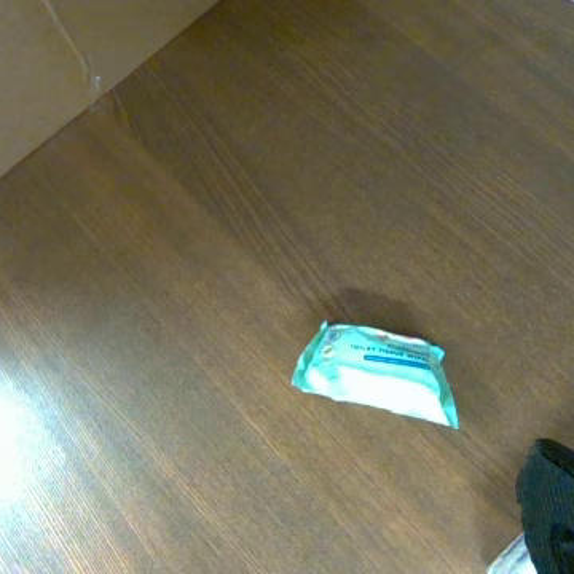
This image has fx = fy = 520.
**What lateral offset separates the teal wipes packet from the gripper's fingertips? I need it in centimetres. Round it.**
About 8 centimeters right, I think.

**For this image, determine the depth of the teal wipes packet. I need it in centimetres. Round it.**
Looks like 39 centimeters.

